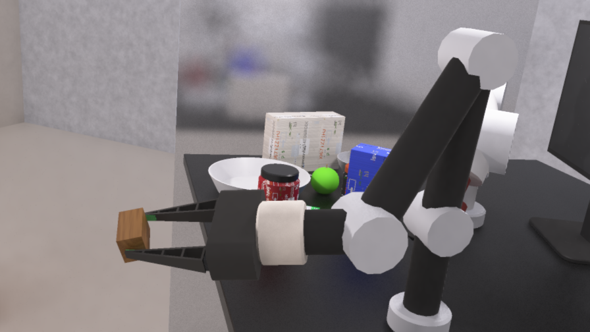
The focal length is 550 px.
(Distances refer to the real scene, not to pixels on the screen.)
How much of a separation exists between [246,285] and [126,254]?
0.291m

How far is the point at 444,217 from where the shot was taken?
730 mm

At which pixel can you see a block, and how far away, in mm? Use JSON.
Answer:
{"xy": [132, 232], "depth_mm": 644}

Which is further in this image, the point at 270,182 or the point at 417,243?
the point at 270,182

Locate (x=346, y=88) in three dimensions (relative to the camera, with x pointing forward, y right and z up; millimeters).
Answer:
(1787, 165, 251)

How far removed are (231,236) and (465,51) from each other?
0.360 metres

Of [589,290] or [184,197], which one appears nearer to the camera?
[589,290]

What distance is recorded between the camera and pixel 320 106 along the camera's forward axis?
1782mm

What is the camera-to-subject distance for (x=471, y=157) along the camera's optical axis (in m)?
0.728

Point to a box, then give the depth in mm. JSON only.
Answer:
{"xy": [304, 138], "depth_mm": 1448}

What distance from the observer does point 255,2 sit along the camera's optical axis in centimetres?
162.3

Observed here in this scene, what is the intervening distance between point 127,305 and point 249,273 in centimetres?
173.8

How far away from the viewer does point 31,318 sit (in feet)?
6.682

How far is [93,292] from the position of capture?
2.240 metres

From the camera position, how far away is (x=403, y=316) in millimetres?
787

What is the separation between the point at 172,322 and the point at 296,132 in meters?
0.883

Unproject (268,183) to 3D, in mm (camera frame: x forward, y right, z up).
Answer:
(1004, -49, -32)

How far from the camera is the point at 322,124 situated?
1.462 m
